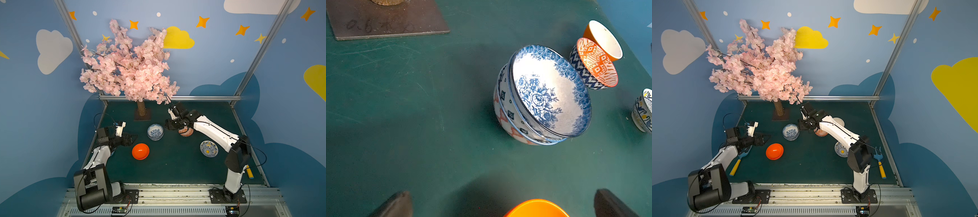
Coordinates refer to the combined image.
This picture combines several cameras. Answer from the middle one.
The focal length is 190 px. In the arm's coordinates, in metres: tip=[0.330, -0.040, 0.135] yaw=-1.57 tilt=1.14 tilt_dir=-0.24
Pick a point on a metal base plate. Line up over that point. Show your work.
Metal base plate: pixel (383, 25)
Going straight down, the gripper lands at: (444, 208)
Error right in the image ≈ -0.112 m
Error up in the image ≈ 0.181 m
Image right, in the arm's axes = (cos(yaw), sin(yaw)) = (cos(-1.57), sin(-1.57)) = (0.001, -1.000)
Image up, in the arm's axes = (-sin(yaw), cos(yaw)) = (1.000, 0.001)
Move = error right × image right + error up × image up = -0.112 × (0.001, -1.000) + 0.181 × (1.000, 0.001) = (0.181, 0.112) m
Target = tip + move = (0.330, -0.040) + (0.181, 0.112) = (0.511, 0.072) m
Length of the move = √(0.181² + 0.112²) = 0.213 m
Already lined up (within 0.02 m)? 0.213 ≥ 0.02, so no
